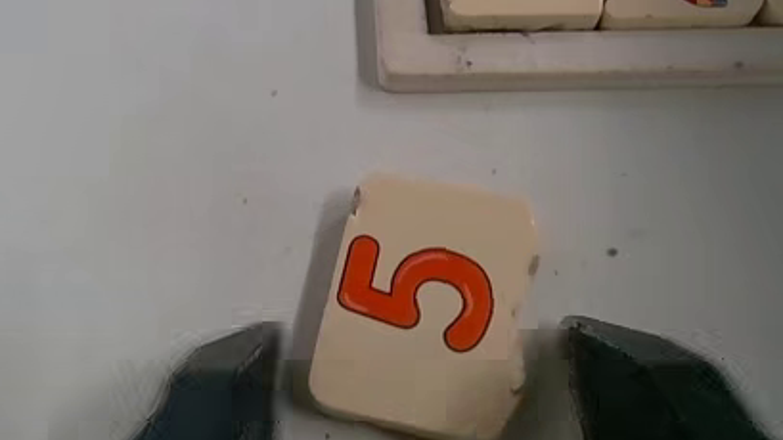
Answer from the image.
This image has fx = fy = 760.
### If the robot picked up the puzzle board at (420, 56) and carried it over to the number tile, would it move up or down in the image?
Down.

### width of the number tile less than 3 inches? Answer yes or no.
Yes.

